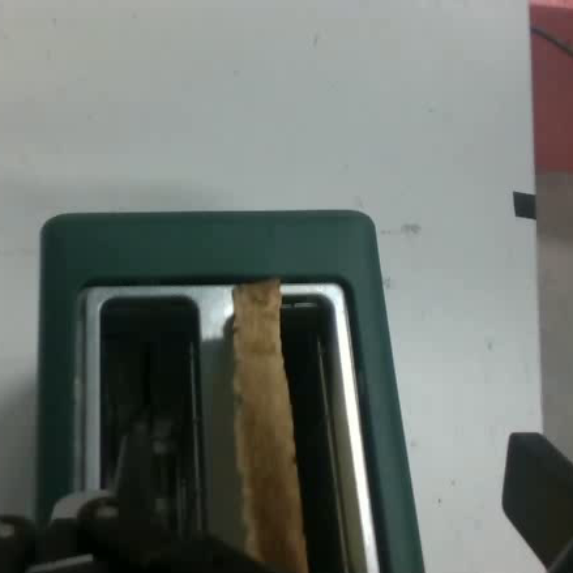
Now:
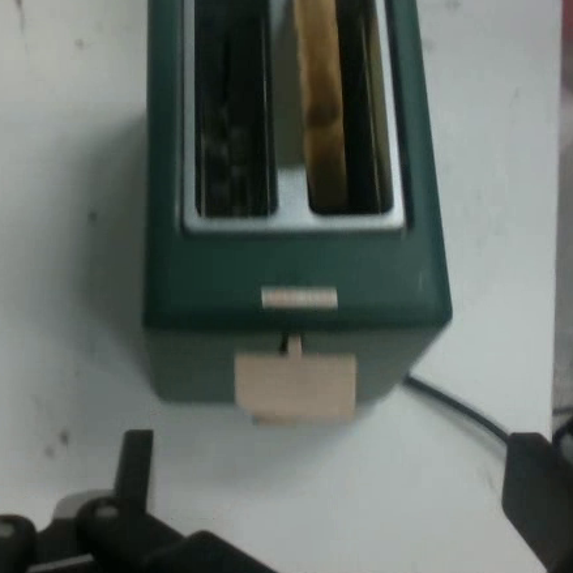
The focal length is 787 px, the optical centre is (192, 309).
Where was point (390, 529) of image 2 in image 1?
out of view
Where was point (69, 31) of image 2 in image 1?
out of view
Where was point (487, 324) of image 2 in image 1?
out of view
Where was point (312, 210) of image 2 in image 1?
out of view
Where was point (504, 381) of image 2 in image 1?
out of view
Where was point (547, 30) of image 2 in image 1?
[519, 263]
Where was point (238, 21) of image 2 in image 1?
[160, 332]
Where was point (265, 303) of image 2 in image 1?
out of view
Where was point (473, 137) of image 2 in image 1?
[441, 400]
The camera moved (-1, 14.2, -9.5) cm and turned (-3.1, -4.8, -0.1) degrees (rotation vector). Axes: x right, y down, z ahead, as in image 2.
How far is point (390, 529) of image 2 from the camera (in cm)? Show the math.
Same point in image 1: out of view, so can't triangulate
Depth by eye ≈ 44.9 cm
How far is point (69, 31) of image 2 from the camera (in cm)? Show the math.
Same point in image 1: out of view, so can't triangulate
Depth by eye ≈ 56.6 cm
